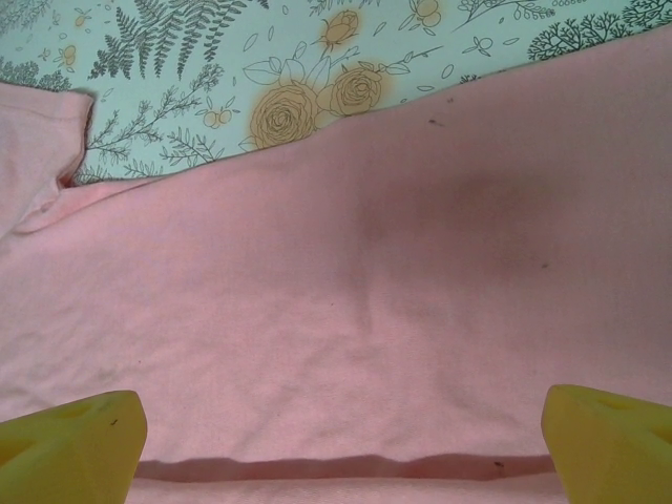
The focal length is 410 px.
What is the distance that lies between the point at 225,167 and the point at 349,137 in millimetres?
72

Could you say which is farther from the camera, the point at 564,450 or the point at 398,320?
the point at 398,320

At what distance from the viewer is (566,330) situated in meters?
0.155

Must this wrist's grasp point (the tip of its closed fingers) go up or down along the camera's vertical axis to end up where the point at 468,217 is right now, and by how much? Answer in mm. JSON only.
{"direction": "up", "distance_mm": 50}

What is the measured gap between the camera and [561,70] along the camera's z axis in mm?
171

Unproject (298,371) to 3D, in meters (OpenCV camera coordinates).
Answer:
(-0.019, 0.055, 0.190)

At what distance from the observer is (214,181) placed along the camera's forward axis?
22.6 cm

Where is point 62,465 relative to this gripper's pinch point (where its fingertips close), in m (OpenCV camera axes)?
(-0.048, 0.000, -0.025)

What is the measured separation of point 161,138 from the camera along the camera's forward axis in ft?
0.808

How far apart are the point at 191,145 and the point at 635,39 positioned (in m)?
0.219

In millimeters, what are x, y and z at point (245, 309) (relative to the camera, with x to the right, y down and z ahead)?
(-47, 29, 205)

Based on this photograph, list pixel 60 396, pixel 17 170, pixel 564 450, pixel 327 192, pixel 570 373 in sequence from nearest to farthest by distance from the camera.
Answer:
pixel 564 450, pixel 570 373, pixel 327 192, pixel 60 396, pixel 17 170

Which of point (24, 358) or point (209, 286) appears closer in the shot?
point (209, 286)

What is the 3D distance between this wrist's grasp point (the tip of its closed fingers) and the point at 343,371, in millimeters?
91

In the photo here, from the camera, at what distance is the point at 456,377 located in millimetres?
166

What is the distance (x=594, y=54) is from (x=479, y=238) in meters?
0.090

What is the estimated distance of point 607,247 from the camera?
15.5 cm

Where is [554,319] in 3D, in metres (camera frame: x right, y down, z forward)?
(0.083, 0.026, 0.157)

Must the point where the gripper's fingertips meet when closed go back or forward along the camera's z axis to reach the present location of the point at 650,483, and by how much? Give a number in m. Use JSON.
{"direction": "back", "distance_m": 0.029}

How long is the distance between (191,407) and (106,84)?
8.60 inches

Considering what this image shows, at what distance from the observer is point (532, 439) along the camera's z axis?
15.3 cm

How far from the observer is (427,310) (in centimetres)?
17.4

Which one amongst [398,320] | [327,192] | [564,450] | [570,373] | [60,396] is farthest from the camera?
[60,396]

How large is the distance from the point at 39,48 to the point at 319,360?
1.050 feet

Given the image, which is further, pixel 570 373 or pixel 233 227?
pixel 233 227

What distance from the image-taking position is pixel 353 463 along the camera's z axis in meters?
0.174

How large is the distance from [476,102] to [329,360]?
5.25 inches
